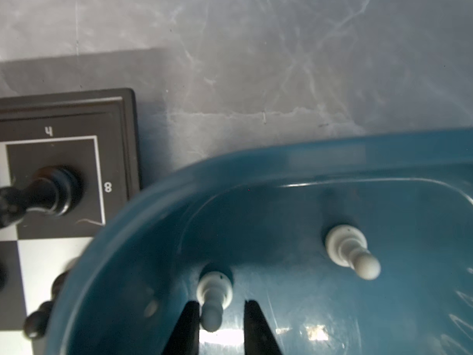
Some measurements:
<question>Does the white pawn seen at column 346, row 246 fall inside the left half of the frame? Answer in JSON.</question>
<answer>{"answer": "no"}</answer>
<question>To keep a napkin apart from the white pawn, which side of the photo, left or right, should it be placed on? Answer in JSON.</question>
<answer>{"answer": "left"}</answer>
